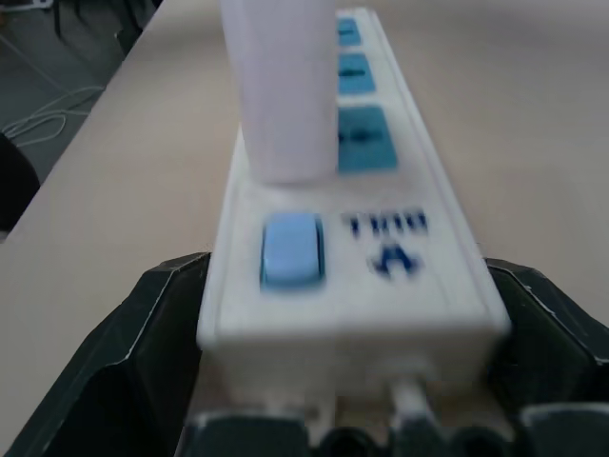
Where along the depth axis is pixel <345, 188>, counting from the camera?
3.6 inches.

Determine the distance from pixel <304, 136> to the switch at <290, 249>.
1.1 inches.

